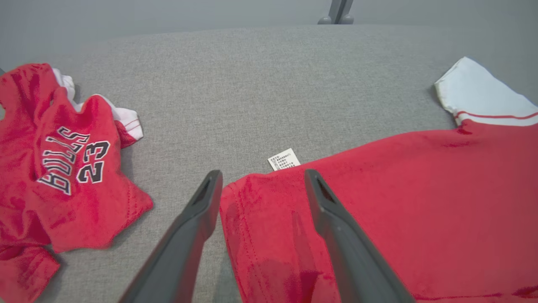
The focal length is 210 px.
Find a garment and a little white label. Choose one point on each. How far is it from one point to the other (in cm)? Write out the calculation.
Garment: at (434, 187), depth ≈ 17.9 cm
Little white label: at (284, 160), depth ≈ 19.3 cm
Offset across the image ≈ 13.5 cm
Depth offset = 19.3 - 17.9 = 1.4 cm
Straight-line distance = √(offset across the image² + depth offset²) = √(13.5² + 1.4²) = 13.6 cm
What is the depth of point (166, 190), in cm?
17.7
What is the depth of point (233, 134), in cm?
20.5
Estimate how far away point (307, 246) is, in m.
0.157
